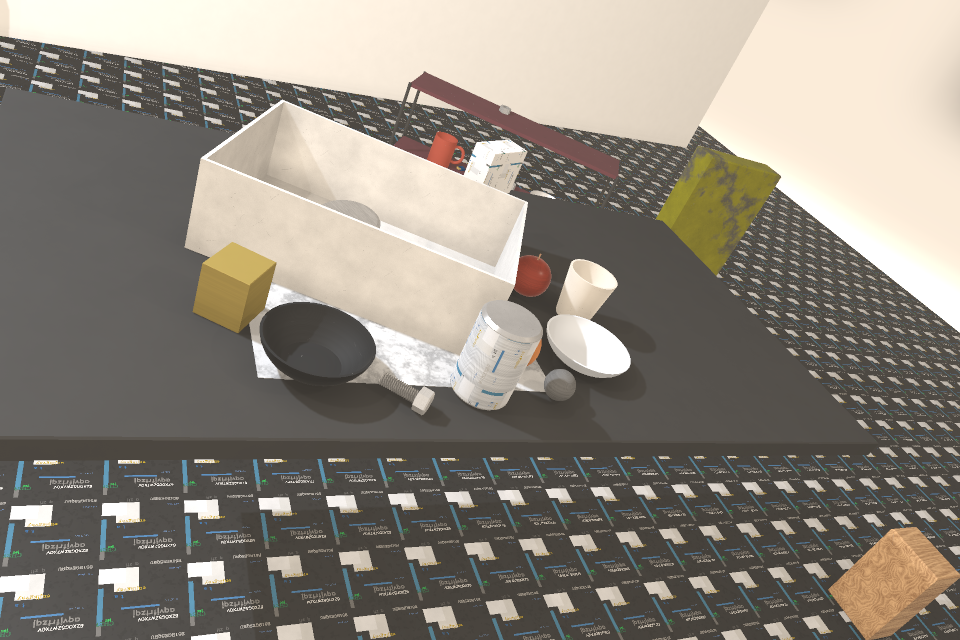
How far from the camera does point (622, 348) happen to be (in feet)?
3.32

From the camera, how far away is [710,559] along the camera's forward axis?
200.6 centimetres

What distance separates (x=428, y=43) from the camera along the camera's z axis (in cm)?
399.1

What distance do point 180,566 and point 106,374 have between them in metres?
0.90

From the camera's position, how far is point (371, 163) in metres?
1.05

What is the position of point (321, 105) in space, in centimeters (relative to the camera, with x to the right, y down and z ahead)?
(-79.7, -107.9, 362.9)

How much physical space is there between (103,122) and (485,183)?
0.55m

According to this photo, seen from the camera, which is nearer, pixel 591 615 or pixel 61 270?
pixel 61 270

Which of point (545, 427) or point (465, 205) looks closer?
point (545, 427)

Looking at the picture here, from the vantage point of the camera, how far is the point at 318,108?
3583 millimetres

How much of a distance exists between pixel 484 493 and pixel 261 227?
1.22 m

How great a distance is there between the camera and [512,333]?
30.38 inches

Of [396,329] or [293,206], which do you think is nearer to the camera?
[293,206]

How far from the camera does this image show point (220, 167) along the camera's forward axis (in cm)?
80.6

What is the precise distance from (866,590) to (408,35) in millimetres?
3310

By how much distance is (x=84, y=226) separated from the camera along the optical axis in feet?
2.71

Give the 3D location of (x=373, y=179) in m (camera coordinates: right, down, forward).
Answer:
(-0.157, -0.208, 1.066)
